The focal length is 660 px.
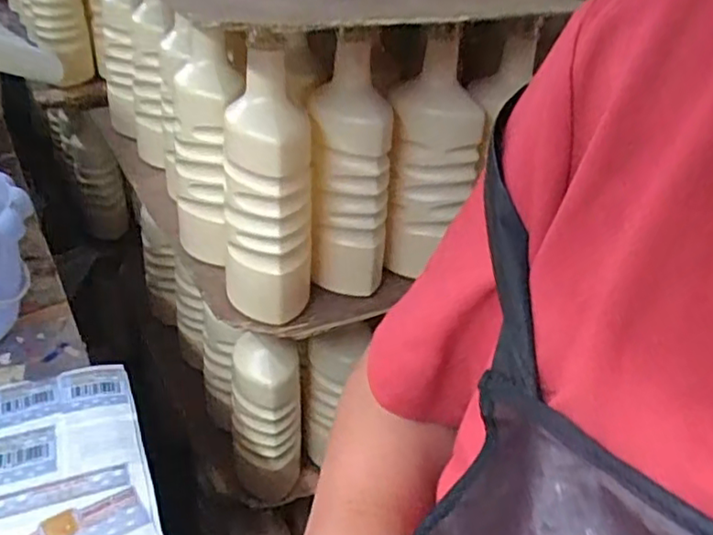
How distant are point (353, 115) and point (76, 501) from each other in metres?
0.336

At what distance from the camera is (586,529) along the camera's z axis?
20.4cm

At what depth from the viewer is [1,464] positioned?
440 millimetres

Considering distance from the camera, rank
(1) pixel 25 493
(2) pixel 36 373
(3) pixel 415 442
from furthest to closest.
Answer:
(2) pixel 36 373 → (1) pixel 25 493 → (3) pixel 415 442

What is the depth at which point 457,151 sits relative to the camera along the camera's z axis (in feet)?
1.889

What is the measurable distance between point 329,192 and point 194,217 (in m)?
0.149

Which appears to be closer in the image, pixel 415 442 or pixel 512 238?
pixel 512 238

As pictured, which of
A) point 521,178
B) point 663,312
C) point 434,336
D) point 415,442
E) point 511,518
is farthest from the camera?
point 415,442

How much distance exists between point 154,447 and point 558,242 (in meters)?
0.793

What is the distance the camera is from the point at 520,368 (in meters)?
0.237

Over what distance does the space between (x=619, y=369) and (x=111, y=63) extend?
87.2 centimetres

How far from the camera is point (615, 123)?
217 mm

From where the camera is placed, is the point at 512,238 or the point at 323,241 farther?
the point at 323,241

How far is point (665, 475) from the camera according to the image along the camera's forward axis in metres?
0.195

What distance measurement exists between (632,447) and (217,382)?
2.138ft

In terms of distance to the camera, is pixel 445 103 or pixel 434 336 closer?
pixel 434 336

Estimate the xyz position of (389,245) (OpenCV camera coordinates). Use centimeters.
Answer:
(3.2, -2.2, 63.8)

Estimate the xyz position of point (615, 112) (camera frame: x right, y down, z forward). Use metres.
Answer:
(0.085, -0.051, 0.217)

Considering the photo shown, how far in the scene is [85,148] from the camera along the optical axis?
44.85 inches

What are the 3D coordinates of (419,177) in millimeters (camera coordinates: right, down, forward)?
(55, -79, 577)

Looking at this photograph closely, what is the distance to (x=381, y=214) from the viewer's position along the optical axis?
1.887ft

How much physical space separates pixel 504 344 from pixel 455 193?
1.175ft

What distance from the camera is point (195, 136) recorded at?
57.8 cm
